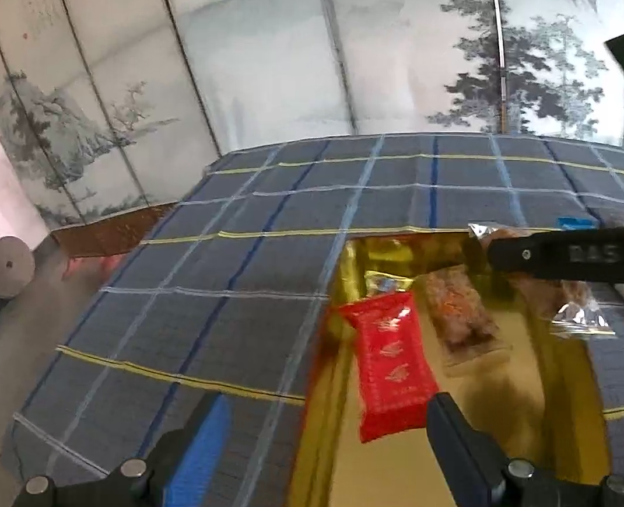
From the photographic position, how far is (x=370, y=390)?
0.739 feet

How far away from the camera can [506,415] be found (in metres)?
0.200

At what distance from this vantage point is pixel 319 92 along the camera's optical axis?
3.606 ft

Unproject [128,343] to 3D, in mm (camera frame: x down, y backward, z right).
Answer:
(93, -348, -204)

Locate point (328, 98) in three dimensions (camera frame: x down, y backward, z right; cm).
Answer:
(-51.7, -110.8, 4.8)

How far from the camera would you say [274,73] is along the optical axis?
1078mm

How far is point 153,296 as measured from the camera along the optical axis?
407 millimetres

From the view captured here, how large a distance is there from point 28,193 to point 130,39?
4.315ft

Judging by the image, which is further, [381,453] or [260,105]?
[260,105]

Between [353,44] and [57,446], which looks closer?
[57,446]

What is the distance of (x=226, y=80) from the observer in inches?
43.59

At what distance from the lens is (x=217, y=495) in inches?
7.80

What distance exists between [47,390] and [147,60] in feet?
3.963

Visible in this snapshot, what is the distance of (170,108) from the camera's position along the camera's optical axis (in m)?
1.207

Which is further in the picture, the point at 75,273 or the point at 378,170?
the point at 75,273

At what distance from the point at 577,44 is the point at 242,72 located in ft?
3.533

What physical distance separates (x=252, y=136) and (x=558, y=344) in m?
1.198

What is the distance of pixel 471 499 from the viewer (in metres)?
0.063

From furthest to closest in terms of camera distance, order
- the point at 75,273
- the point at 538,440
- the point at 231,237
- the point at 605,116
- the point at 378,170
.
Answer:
the point at 75,273 > the point at 605,116 > the point at 378,170 > the point at 231,237 > the point at 538,440

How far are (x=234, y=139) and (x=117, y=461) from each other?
1185mm

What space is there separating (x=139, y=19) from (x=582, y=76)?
1482mm

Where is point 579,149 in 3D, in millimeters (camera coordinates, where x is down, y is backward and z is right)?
(-210, -499, 479)

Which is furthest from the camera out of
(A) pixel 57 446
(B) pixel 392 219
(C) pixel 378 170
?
(C) pixel 378 170
